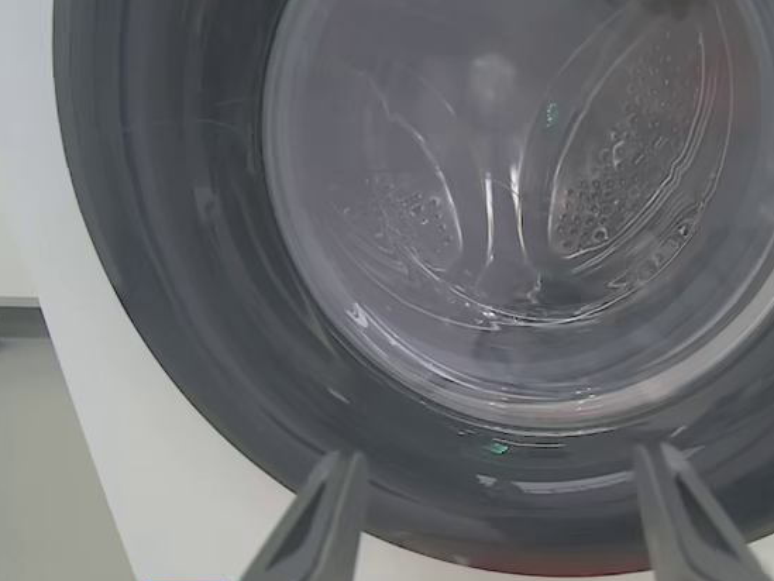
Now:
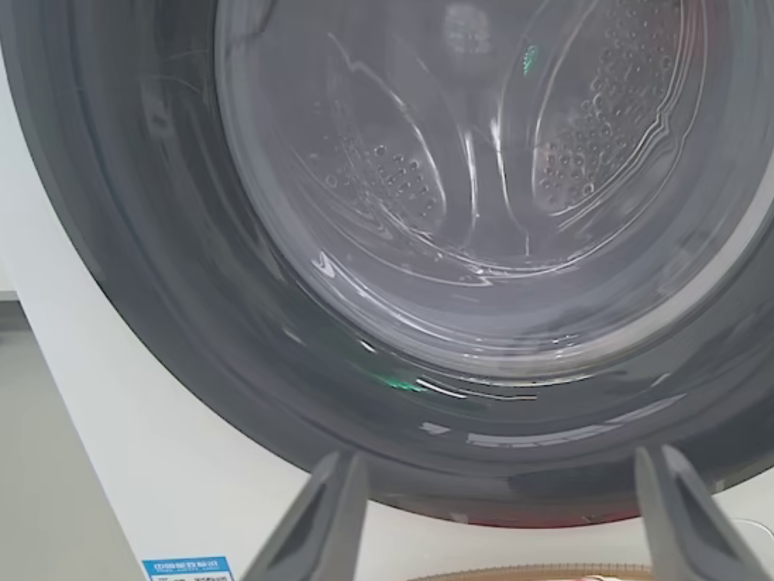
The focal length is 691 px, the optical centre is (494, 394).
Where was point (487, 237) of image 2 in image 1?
[499, 278]
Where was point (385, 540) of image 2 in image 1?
[385, 578]
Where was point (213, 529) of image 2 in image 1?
[214, 553]
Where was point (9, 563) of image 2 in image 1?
[2, 575]
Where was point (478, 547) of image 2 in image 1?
out of view
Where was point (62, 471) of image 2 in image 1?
[61, 484]
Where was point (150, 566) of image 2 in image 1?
out of view
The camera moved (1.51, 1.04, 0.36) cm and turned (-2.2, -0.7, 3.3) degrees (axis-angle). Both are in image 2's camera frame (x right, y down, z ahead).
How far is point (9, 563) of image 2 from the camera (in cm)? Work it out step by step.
In image 1: (2, 575)
Lens distortion: too large to triangulate
Estimated depth ≈ 56.8 cm
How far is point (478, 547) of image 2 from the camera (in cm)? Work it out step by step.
In image 1: out of view, so can't triangulate
Estimated depth ≈ 51.5 cm
